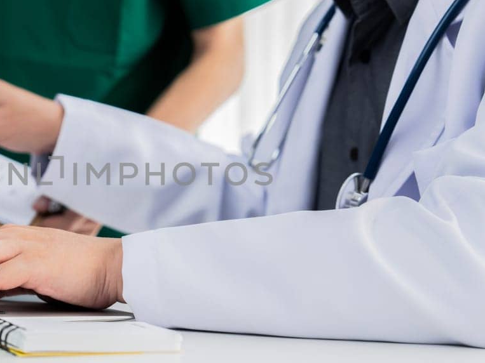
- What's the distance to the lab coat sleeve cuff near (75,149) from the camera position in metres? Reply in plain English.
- About 1.22m from the camera.
